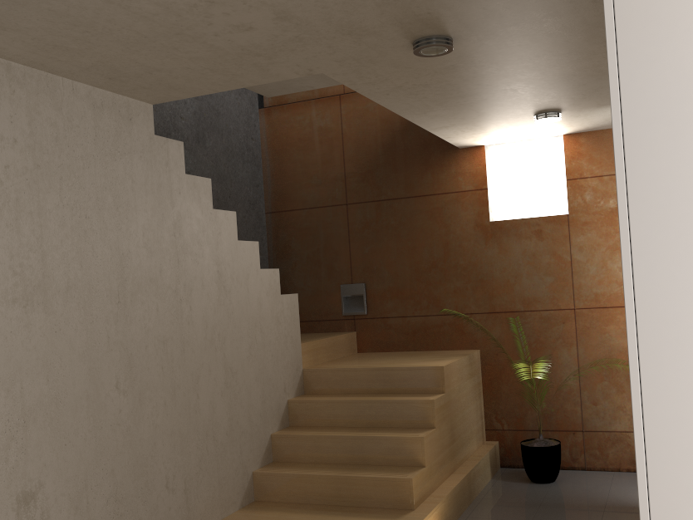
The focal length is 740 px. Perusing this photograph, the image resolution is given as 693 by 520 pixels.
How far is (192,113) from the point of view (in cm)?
566

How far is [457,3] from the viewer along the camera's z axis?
9.04ft

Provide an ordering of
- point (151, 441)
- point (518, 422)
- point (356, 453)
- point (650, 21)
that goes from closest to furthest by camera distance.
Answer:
point (650, 21), point (151, 441), point (356, 453), point (518, 422)

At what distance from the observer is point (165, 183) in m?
4.00

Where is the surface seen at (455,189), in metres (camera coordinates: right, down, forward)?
(0.87, -0.56, 5.85)

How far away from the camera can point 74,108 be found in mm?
3436

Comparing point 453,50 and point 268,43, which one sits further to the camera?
point 453,50

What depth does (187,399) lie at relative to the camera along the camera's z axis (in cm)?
403

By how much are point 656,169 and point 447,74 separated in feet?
7.43

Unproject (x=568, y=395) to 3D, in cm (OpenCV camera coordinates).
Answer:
(167, 102, 548)

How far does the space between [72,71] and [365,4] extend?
142 cm

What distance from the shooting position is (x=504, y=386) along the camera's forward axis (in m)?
5.68

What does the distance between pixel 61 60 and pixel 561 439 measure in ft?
14.1

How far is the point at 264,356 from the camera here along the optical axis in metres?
4.81

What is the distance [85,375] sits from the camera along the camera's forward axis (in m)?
3.37

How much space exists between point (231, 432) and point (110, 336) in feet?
3.83

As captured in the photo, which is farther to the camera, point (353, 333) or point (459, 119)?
point (353, 333)

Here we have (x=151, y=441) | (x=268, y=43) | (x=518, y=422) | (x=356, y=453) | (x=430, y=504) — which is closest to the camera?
(x=268, y=43)

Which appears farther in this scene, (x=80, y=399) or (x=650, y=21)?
(x=80, y=399)

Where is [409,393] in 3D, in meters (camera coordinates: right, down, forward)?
(0.42, 0.90, 4.95)

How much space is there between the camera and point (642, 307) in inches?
61.8

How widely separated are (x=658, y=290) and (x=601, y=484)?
3964 mm

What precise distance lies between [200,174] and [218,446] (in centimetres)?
228
